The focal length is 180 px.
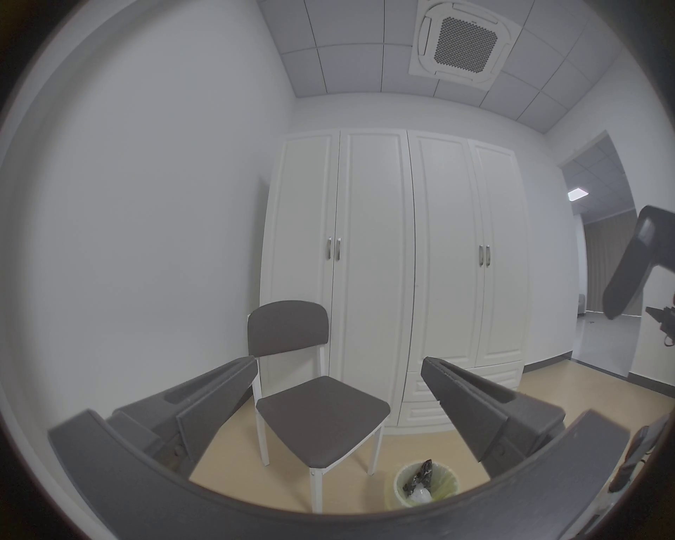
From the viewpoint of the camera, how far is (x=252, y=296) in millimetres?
1231

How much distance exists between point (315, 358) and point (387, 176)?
40.03 inches

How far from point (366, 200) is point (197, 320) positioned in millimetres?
1031

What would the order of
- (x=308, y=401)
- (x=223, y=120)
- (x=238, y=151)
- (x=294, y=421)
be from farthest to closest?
(x=238, y=151), (x=223, y=120), (x=308, y=401), (x=294, y=421)

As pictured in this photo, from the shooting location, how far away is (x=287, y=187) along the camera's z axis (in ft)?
3.097

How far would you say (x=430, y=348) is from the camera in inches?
32.03

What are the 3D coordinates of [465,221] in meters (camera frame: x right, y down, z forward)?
(0.672, -0.258, 0.816)

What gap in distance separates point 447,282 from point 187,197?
1291 mm

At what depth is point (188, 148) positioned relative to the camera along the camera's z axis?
0.585 m

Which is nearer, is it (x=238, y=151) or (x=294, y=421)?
(x=294, y=421)

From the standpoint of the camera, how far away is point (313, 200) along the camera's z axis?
92.1 centimetres

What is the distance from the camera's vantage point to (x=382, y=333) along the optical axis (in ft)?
2.780

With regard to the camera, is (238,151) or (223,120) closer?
(223,120)

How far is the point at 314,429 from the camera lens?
17.62 inches

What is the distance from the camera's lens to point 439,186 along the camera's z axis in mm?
840

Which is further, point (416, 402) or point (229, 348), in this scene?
point (229, 348)

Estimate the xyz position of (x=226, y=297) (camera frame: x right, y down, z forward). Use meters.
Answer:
(-0.641, 0.157, 0.960)

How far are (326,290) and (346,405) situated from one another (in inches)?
20.30

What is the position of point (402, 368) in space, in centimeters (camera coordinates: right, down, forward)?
(32.9, 49.4, 82.5)

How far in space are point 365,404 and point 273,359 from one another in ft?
1.808

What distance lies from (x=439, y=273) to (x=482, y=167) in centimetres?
72.1

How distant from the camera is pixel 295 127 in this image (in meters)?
1.553

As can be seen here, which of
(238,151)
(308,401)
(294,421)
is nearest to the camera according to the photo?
(294,421)
